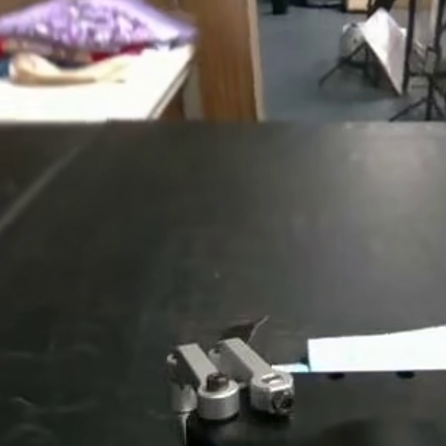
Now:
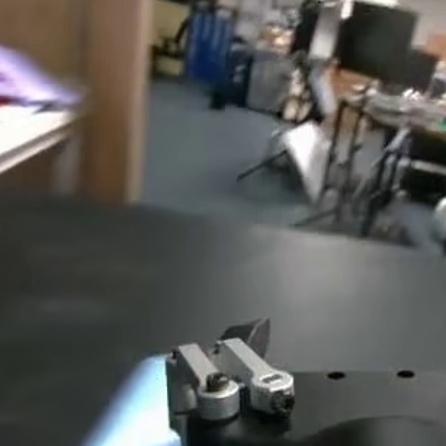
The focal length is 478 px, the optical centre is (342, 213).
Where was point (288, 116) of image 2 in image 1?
[352, 7]
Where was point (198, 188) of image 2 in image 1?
[284, 98]
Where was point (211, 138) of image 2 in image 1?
[283, 46]
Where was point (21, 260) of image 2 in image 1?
[248, 185]
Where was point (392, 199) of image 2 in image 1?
out of view
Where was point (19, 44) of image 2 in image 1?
out of view
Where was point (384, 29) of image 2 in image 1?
out of view
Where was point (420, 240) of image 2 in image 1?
out of view
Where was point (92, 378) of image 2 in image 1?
[361, 271]
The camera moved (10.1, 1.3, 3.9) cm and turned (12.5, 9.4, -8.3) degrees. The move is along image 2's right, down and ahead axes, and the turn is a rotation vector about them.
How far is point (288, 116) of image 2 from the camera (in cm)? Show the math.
In image 1: (352, 7)
Lens distortion: small
With the camera's turn undone = (352, 7) rotated by (-12.5, -9.4, 8.3) degrees = (296, 119)
Disparity in x = 296 − 288 = 8 px, too small to triangulate
Estimated depth ≈ 608.9 cm
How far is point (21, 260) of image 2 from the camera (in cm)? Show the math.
In image 1: (248, 185)
Lens distortion: small
With the camera's turn undone = (248, 185) rotated by (-12.5, -9.4, 8.3) degrees = (159, 271)
Disparity in x = 159 − 21 = 138 px
Pixels from centre = 159 − 342 = -183 px
Depth = (focal length × move right − pixels from centre × move ahead) / disparity = (478 × 10.1 − (-183) × 3.9) / 138 = (4827.8 − (-713.7)) / 138 = 5541.5 / 138 = 40.2 cm
